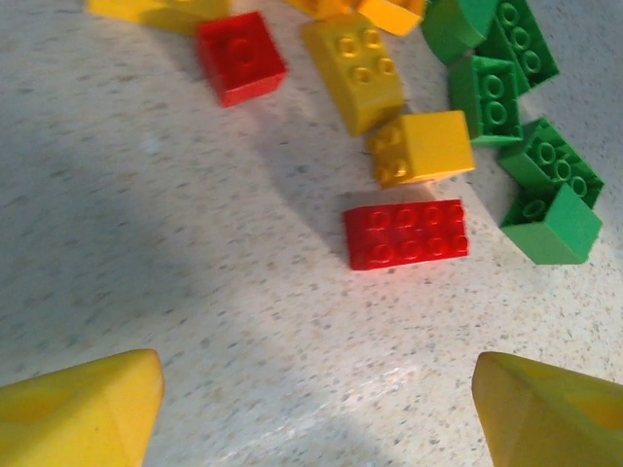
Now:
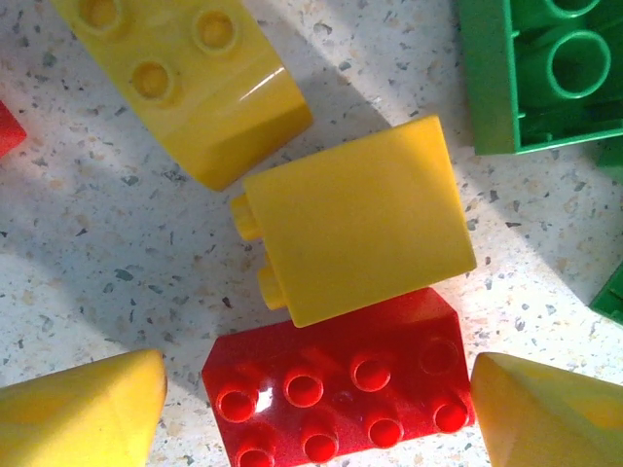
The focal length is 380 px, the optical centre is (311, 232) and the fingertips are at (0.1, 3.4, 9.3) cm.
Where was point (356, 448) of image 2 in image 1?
[424, 256]
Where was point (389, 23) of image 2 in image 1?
[424, 89]
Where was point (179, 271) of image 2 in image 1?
[328, 173]
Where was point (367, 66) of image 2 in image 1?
[416, 103]
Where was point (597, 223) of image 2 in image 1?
[499, 189]
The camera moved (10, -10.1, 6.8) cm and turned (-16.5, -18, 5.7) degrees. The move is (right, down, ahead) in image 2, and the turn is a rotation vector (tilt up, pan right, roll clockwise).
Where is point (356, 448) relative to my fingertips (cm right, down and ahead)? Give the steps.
Same point in image 1: (424, 256)
Lens distortion: small
Without the rotation = (424, 256) rotated by (16.5, 18, -5.7) degrees = (576, 118)
Disparity in y = 118 − 448 = -330 px
Pixels from centre = 118 − 232 = -114 px
Depth = (focal length × move down − pixels from centre × move ahead) / disparity = (380 × (-10.1) − (-114) × 6.8) / (-330) = (-3838 − (-775.2)) / (-330) = -3062.8 / (-330) = 9.3 cm
Right of the camera = (x − centre x) × depth / focal length = (356 − 311) × 9.3 / 380 = 1.1 cm
Down from the camera = (y − centre y) × depth / focal length = (448 − 232) × 9.3 / 380 = 5.3 cm
Offset = (right, down, depth) − fingertips = (1.1, 5.3, 9.3) − (0.1, 3.4, 9.3) = (1.0, 1.9, 0.0) cm
Between the fingers? maybe
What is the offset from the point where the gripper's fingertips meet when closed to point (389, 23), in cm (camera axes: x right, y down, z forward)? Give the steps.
Same point in image 1: (424, 89)
Lens distortion: small
Without the rotation = (424, 89) rotated by (16.5, 18, -5.7) degrees = (586, -123)
Disparity in x = 586 − 389 = 197 px
Pixels from centre = 586 − 311 = 275 px
Depth = (focal length × move right − pixels from centre × move ahead) / disparity = (380 × 10 − 275 × 6.8) / 197 = (3800 − 1870) / 197 = 1930 / 197 = 9.8 cm
Right of the camera = (x − centre x) × depth / focal length = (389 − 311) × 9.8 / 380 = 2.0 cm
Down from the camera = (y − centre y) × depth / focal length = (23 − 232) × 9.8 / 380 = -5.4 cm
Offset = (right, down, depth) − fingertips = (2.0, -5.4, 9.8) − (0.1, 3.4, 9.3) = (1.9, -8.8, 0.5) cm
Between the fingers? no
